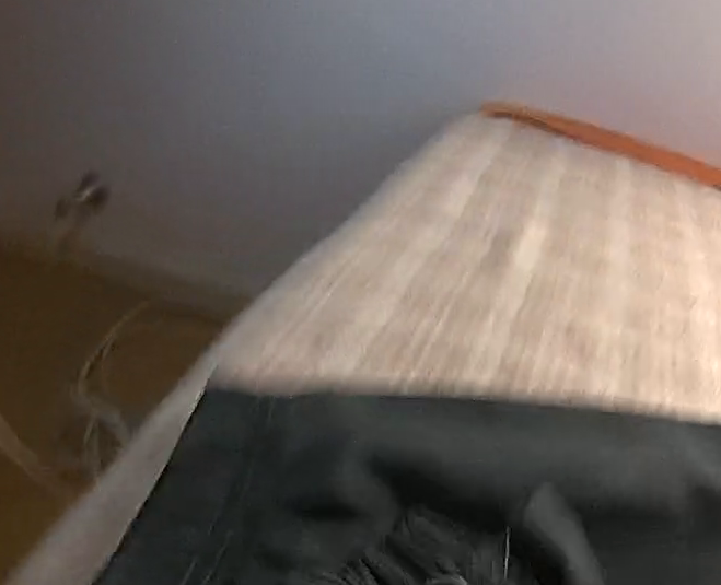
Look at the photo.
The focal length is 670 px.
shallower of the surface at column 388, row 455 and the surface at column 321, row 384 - The surface at column 388, row 455.
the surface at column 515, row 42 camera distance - 22 inches.
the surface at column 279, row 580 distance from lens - 6 inches.
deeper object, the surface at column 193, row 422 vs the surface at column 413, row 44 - The surface at column 413, row 44.
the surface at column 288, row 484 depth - 7 inches.
